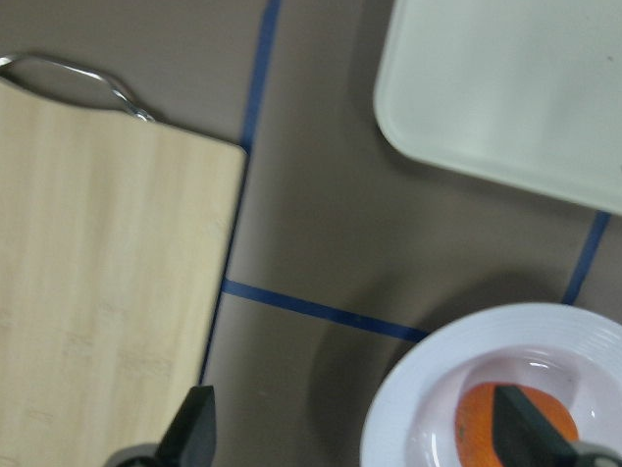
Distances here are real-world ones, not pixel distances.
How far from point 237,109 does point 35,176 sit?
0.157 m

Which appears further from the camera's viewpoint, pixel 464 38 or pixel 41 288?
pixel 41 288

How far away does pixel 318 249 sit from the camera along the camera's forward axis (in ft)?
1.155

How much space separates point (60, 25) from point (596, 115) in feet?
1.298

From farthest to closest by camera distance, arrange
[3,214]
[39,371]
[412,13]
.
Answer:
[39,371] > [3,214] > [412,13]

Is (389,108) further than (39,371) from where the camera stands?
No

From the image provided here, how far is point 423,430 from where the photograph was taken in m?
0.350

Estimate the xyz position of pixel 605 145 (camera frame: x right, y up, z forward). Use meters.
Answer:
(0.218, 0.065, 0.334)

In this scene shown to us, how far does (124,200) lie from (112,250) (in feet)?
0.129

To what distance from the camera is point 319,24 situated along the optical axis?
0.327 meters

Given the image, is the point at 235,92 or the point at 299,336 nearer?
the point at 235,92

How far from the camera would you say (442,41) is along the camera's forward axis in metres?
0.324

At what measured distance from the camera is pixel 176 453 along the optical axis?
111 mm

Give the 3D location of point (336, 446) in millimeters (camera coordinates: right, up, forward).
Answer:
(22, -180, 383)

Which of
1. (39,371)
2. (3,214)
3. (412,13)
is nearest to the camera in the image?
(412,13)

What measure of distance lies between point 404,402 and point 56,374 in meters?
0.274

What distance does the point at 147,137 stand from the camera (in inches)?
13.14

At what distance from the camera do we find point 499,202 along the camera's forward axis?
34.4 cm

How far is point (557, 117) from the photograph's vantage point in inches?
13.05

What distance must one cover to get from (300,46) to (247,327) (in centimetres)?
21.5

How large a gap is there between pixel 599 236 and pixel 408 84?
0.616 ft

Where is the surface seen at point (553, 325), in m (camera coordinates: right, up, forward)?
(0.170, -0.064, 0.317)

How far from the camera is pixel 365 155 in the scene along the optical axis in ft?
1.118
